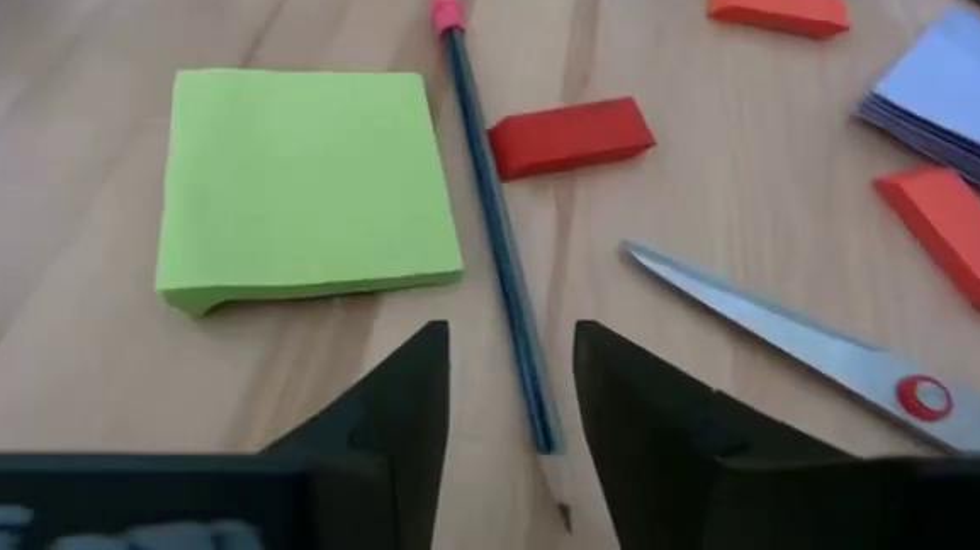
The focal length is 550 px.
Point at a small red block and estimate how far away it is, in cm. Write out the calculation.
Pixel: (571, 136)
Endpoints: (492, 151), (646, 123)
Span in the image = √((646 - 492)² + (151 - 123)²) = 157 px
True span ≈ 5.0 cm
Depth = focal length · true span / span in the image = 550 · 5.0 / 157 = 17.5 cm
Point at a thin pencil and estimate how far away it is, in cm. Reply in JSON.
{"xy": [495, 230], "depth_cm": 15.7}
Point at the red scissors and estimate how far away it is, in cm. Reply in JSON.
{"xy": [795, 347], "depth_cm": 14.0}
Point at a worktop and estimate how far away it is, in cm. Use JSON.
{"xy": [65, 41], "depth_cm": 19.6}
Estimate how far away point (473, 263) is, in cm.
15.5
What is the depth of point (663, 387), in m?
0.075
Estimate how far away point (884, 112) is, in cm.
17.7
